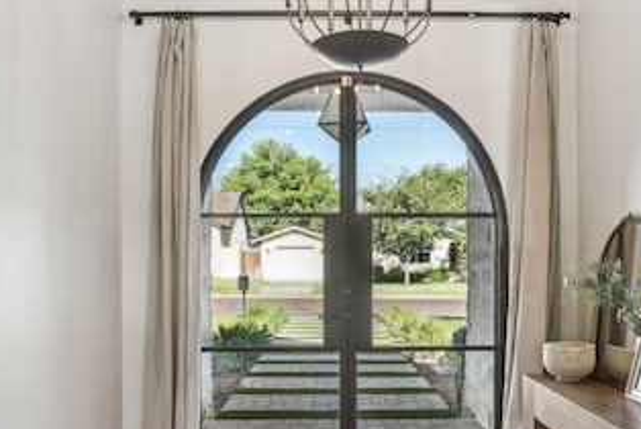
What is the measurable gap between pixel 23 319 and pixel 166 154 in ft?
4.60

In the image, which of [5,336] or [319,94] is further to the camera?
[319,94]

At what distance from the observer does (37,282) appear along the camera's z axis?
2.78 m

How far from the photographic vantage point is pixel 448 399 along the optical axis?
12.8ft

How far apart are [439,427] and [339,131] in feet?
5.98

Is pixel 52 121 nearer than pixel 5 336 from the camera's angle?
No

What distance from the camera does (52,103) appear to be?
2989 millimetres

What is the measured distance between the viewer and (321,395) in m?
3.92

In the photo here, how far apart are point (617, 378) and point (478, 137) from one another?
5.11 ft

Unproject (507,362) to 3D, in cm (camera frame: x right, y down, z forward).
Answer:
(104, 83, 369)

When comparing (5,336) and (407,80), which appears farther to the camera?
(407,80)

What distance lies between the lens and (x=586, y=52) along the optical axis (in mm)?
3771

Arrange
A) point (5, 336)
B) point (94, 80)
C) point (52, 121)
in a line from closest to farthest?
1. point (5, 336)
2. point (52, 121)
3. point (94, 80)

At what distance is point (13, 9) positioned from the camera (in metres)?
2.64

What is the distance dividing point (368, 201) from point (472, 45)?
1077 mm

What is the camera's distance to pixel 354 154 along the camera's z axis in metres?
3.98

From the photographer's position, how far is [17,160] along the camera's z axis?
264 cm

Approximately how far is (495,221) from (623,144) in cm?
89

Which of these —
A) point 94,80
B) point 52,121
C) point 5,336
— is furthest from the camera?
point 94,80

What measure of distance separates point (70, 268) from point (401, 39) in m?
1.78

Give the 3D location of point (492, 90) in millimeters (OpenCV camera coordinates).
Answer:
(1000, -705, 3941)

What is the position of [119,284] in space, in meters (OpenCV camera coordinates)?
(-1.10, 0.40, 3.84)

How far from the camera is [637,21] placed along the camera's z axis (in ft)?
10.2
